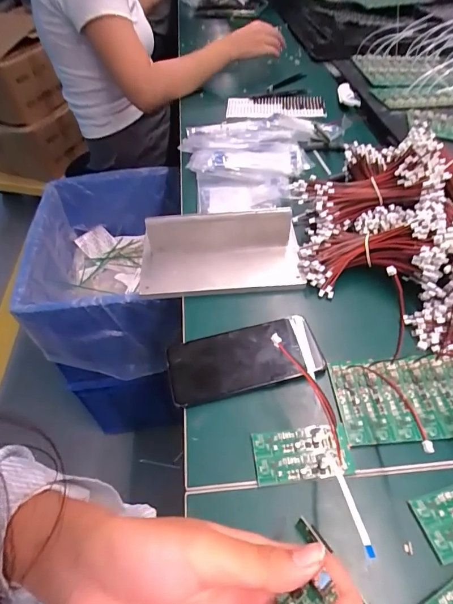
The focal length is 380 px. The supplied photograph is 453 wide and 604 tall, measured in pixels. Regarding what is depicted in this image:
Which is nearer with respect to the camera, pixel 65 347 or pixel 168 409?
pixel 65 347

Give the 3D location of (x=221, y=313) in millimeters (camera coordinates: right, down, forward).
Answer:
(-6, 13, 449)

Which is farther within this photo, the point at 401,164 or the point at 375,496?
the point at 401,164

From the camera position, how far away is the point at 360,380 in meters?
0.37

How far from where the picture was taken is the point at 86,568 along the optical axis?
0.17m

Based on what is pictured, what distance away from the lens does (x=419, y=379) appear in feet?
1.21

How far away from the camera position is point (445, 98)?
67.0cm

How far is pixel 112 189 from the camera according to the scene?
2.883ft

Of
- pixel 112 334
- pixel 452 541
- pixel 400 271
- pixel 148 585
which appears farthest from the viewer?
pixel 112 334

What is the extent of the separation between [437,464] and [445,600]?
96 millimetres

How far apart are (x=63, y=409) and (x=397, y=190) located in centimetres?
80.9

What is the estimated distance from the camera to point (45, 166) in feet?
4.68

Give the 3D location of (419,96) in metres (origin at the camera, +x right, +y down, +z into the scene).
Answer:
(0.342, -0.364, 0.673)

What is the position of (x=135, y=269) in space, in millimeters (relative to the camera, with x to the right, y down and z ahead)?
(-212, -74, 882)

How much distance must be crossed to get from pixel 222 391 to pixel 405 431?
0.551ft

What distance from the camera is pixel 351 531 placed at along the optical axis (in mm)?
298

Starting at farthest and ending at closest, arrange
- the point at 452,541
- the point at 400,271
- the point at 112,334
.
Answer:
the point at 112,334 → the point at 400,271 → the point at 452,541

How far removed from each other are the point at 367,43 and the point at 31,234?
0.79 metres

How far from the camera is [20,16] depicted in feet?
5.02

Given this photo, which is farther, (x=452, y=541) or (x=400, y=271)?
(x=400, y=271)

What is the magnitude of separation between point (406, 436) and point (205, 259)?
0.29 m

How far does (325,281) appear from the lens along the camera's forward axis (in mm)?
441

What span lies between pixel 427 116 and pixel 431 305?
0.41 meters
